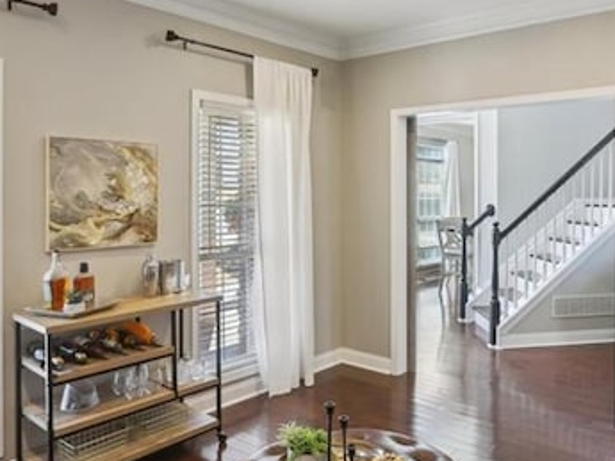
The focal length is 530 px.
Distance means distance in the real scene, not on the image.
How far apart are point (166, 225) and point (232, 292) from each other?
77 cm

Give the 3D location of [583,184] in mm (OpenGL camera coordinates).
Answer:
(3084, 512, -5446)

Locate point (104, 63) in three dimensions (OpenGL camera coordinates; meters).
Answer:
(-1.16, 1.00, -3.35)

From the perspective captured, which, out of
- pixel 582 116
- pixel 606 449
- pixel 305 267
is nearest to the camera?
pixel 606 449

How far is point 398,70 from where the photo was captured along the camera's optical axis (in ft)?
14.0

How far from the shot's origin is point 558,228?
545cm

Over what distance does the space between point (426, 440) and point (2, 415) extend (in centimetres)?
229

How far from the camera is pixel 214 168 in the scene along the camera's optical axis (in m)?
3.95

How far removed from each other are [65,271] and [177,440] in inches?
44.2

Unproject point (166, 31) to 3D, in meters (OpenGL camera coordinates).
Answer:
(-0.88, 1.31, -3.60)

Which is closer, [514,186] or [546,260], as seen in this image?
[546,260]

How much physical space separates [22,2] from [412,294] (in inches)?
131

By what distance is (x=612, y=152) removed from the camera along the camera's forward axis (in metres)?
5.35

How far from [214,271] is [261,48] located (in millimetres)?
1709

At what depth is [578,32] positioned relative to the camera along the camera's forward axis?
10.4 feet

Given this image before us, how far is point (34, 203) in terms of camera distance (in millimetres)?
3141

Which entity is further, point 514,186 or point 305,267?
point 514,186

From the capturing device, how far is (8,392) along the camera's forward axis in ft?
10.2

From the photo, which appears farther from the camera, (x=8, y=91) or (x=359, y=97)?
(x=359, y=97)

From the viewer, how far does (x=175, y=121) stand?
367cm

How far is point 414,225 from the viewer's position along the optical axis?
4558 millimetres

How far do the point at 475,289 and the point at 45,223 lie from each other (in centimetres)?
509

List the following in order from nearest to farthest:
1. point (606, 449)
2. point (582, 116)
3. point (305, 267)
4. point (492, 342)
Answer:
point (606, 449) < point (305, 267) < point (492, 342) < point (582, 116)
